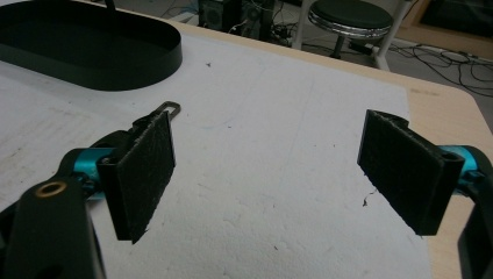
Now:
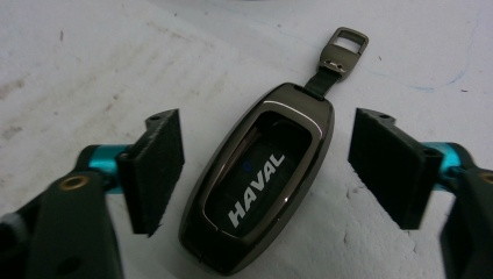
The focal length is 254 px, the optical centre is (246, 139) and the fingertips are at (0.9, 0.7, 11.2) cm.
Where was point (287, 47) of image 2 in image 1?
[135, 114]
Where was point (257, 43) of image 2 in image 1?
[117, 113]
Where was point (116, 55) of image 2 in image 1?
[24, 127]
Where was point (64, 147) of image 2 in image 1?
out of view
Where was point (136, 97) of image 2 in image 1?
[33, 147]
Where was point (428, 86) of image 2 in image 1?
[211, 126]
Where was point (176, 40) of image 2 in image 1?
[66, 116]
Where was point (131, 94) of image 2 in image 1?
[30, 146]
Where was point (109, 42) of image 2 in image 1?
[21, 120]
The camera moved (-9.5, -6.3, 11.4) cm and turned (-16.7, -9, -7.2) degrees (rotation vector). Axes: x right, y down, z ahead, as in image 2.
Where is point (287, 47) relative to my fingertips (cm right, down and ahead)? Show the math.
Same point in image 1: (135, 114)
Lens distortion: small
Corrected for the turn = (135, 114) rotated by (16.7, 9, 7.2) degrees = (182, 26)
Shift in x = 182 − 287 = -105 px
Pixels from centre = 182 − 246 = -64 px
Depth = (focal length × move right − pixels from centre × move ahead) ÷ shift = (254 × (-9.5) − (-64) × 11.4) ÷ (-105) = (-2413 − (-729.6)) ÷ (-105) = -1683.4 ÷ (-105) = 16.0 cm
Right of the camera = (x − centre x) × depth ÷ focal length = (287 − 246) × 16.0 ÷ 254 = 2.6 cm
Down from the camera = (y − centre y) × depth ÷ focal length = (47 − 139) × 16.0 ÷ 254 = -5.8 cm
Offset = (right, down, depth) − fingertips = (2.6, -5.8, 16.0) − (0.9, 0.7, 11.2) = (1.7, -6.5, 4.8) cm
If I closed now, would that point be between the fingertips? no
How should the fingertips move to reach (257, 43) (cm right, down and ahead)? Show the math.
Same point in image 1: (117, 113)
Lens distortion: small
Corrected for the turn = (117, 113) rotated by (16.7, 9, 7.2) degrees = (165, 24)
Shift in x = 165 − 257 = -92 px
Pixels from centre = 165 − 246 = -81 px
Depth = (focal length × move right − pixels from centre × move ahead) ÷ shift = (254 × (-9.5) − (-81) × 11.4) ÷ (-92) = (-2413 − (-923.4)) ÷ (-92) = -1489.6 ÷ (-92) = 16.2 cm
Right of the camera = (x − centre x) × depth ÷ focal length = (257 − 246) × 16.2 ÷ 254 = 0.7 cm
Down from the camera = (y − centre y) × depth ÷ focal length = (43 − 139) × 16.2 ÷ 254 = -6.1 cm
Offset = (right, down, depth) − fingertips = (0.7, -6.1, 16.2) − (0.9, 0.7, 11.2) = (-0.2, -6.8, 5.0) cm
If I closed now, would that point be between the fingertips? no
